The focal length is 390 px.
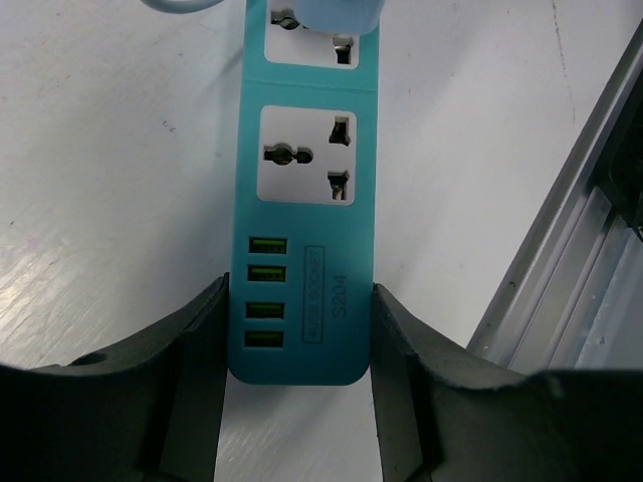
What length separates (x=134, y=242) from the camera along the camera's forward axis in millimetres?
146

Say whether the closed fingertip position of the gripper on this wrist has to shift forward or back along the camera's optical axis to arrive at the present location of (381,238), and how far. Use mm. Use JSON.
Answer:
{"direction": "forward", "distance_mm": 41}

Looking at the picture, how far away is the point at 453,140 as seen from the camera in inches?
8.34

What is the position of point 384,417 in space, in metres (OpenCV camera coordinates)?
(0.019, 0.050, 0.113)

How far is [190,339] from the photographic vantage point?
0.303ft

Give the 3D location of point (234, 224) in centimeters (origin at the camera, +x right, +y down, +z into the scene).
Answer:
(-2.8, -0.6, 13.0)

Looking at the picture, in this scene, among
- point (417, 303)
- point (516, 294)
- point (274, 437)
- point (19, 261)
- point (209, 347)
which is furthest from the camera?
point (516, 294)

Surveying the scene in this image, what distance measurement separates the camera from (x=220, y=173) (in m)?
0.160

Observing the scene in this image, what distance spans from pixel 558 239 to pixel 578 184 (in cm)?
4.2

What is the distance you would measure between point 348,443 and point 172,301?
10.2 centimetres

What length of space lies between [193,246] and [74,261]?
0.041 metres

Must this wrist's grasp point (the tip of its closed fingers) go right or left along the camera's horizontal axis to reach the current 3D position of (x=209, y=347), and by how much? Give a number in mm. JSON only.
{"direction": "left", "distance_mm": 24}

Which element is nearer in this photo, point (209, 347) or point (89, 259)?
point (209, 347)

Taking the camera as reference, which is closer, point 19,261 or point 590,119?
point 19,261

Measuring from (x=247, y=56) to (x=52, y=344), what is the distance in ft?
0.392

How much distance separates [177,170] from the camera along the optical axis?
153 mm

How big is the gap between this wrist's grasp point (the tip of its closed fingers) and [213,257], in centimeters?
3.9

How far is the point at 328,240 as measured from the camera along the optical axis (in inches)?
5.26

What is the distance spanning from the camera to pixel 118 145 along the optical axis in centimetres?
14.5

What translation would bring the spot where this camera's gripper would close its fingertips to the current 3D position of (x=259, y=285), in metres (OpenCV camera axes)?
(-0.014, -0.004, -0.019)

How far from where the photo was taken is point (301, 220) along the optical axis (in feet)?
0.436

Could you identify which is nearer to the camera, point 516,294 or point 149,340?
point 149,340

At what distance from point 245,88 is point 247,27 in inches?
0.85

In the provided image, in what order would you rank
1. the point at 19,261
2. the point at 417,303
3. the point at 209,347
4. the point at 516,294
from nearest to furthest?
the point at 209,347, the point at 19,261, the point at 417,303, the point at 516,294

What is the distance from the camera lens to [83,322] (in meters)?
0.138

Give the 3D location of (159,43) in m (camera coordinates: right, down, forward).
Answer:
(-0.063, -0.078, 0.152)

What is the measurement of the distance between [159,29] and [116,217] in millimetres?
76
